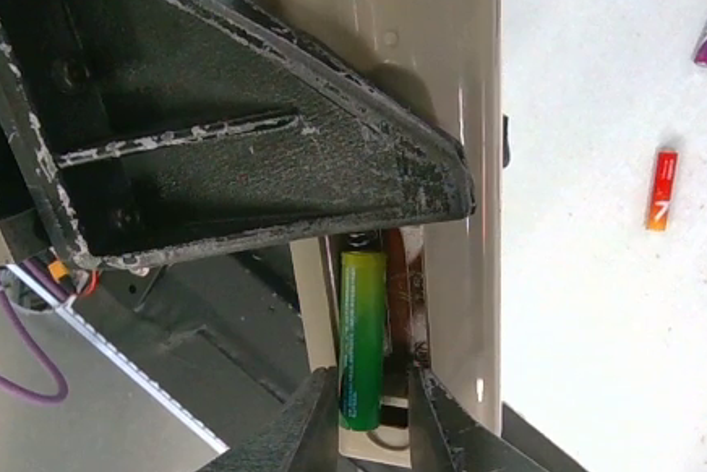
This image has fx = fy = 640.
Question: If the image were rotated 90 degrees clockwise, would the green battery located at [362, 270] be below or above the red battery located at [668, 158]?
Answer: Above.

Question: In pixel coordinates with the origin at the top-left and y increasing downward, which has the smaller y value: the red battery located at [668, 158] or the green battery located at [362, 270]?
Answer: The red battery.

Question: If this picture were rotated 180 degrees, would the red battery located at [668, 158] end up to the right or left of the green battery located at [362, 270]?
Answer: Left.

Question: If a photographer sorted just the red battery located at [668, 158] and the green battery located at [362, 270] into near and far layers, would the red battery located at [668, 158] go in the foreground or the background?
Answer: The background.

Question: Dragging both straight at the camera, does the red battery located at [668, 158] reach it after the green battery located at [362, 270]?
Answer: Yes.

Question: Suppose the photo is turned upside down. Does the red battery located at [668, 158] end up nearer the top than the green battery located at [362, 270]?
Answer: No.

